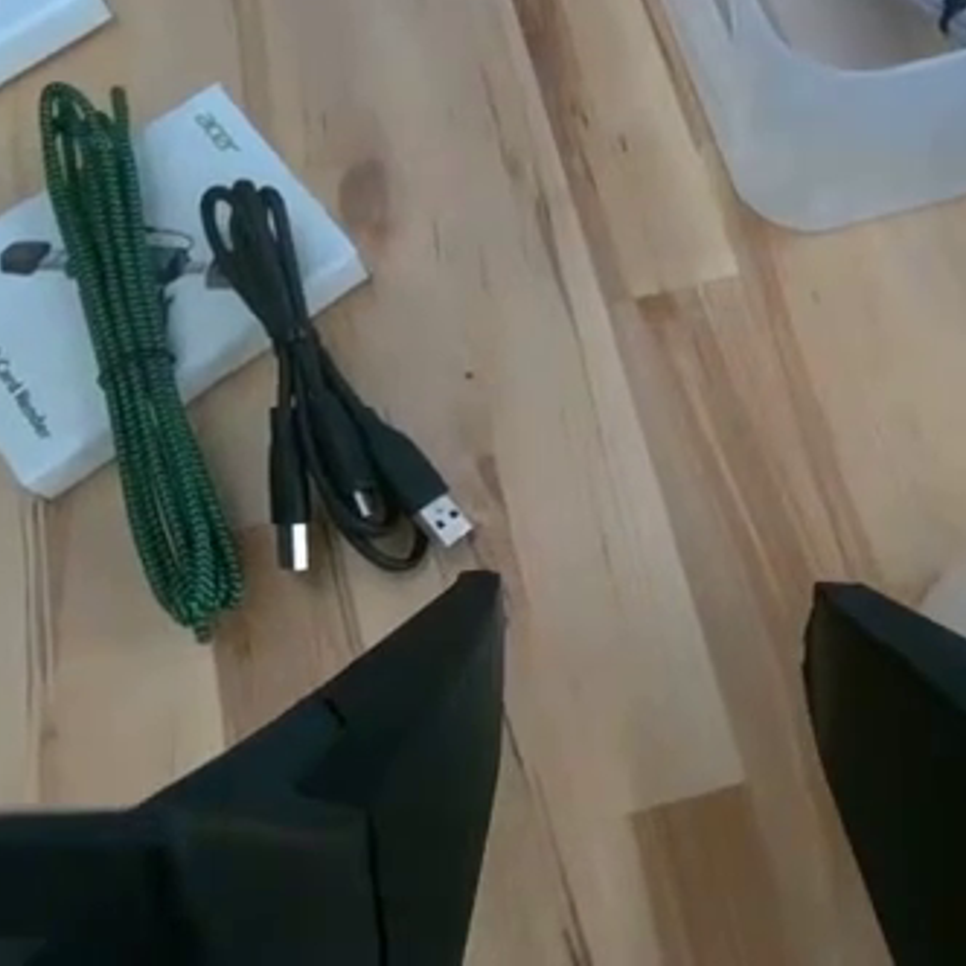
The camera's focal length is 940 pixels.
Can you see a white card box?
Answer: yes
